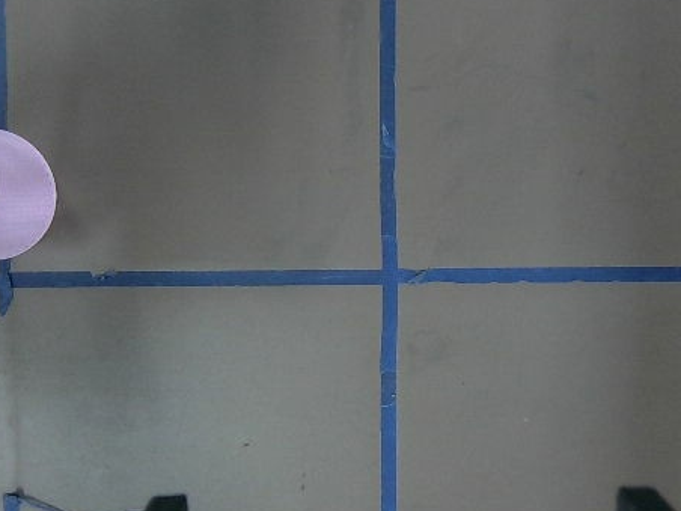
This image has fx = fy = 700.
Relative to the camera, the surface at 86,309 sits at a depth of 0.45 meters.
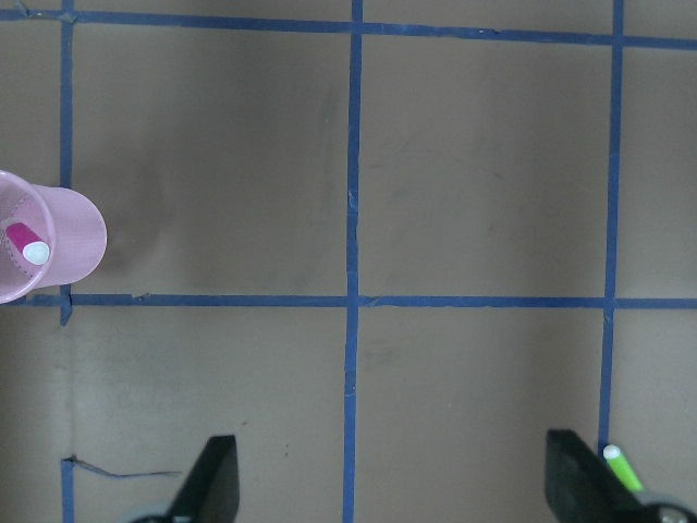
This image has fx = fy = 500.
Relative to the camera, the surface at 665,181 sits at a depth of 0.46 meters.
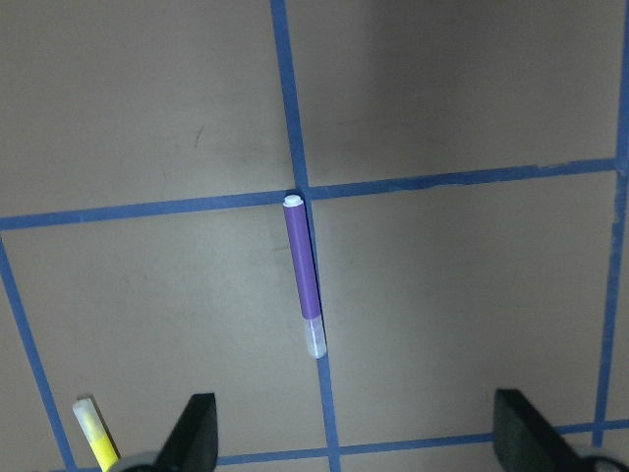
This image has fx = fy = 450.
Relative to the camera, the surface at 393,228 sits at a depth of 0.33 meters.
